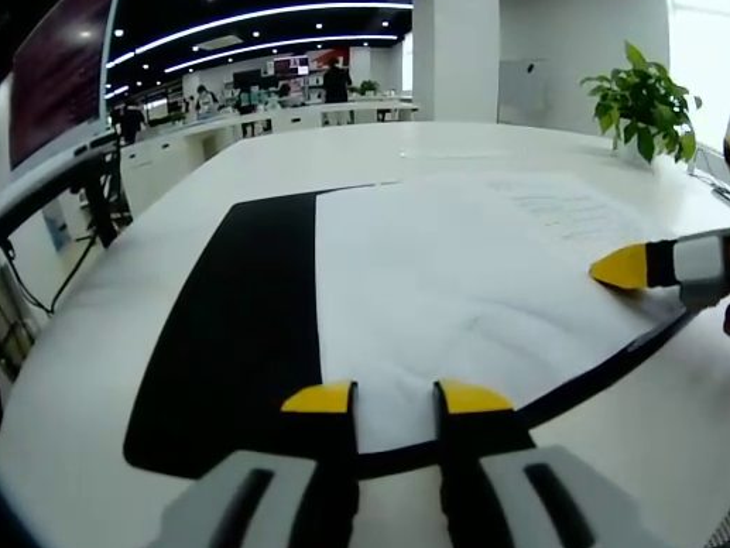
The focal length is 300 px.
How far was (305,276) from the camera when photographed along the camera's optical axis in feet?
0.674

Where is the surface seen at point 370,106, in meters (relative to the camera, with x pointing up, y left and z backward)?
(1.378, -0.021, -2.185)

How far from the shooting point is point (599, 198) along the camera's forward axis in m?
0.280

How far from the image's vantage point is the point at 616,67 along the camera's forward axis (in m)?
1.354

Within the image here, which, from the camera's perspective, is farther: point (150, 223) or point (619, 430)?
point (150, 223)

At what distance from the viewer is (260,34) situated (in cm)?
450.0

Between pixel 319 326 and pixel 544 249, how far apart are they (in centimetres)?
17.0

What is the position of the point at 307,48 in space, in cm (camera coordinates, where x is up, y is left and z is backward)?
(495.3, 145.3, -516.3)

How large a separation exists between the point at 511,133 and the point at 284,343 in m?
0.936

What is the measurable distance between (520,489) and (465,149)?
0.608m

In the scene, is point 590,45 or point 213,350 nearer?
point 213,350

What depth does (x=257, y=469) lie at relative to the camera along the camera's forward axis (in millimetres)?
55

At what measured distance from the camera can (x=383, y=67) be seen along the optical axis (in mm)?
5677

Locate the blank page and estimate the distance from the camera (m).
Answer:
(448, 278), 0.183 m

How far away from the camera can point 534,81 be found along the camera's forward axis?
2.321 meters

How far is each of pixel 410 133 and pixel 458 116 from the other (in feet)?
7.348

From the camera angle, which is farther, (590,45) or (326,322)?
(590,45)

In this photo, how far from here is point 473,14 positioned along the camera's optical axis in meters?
1.863
